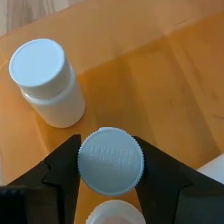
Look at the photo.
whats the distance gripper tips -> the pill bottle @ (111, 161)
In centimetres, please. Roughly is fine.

About 3 centimetres straight-line.

